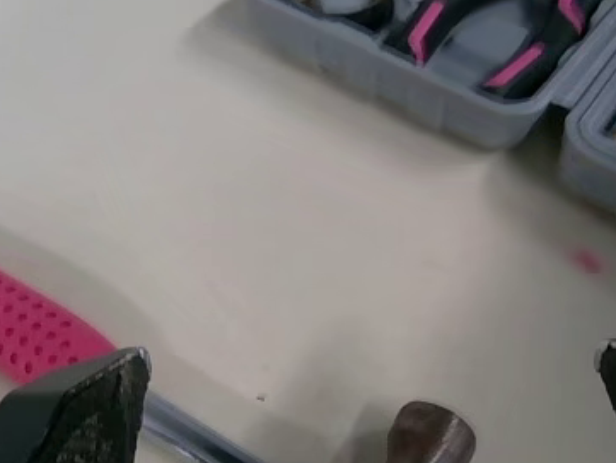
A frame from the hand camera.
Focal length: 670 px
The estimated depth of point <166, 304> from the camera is 7.3 inches.
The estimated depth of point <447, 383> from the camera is 6.8 inches.
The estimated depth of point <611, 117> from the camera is 8.5 inches.
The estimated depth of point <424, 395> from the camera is 6.7 inches.
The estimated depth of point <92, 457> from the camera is 3.0 inches.
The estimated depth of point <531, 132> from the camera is 9.1 inches.
